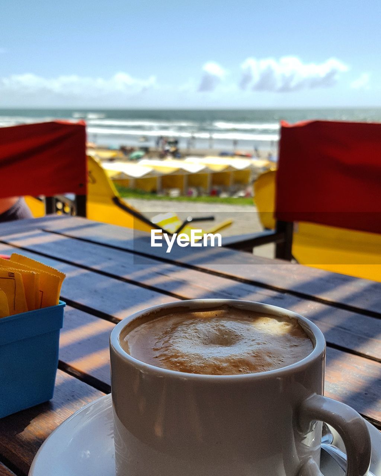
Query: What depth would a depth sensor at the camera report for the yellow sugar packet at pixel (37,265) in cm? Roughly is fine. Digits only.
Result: 44
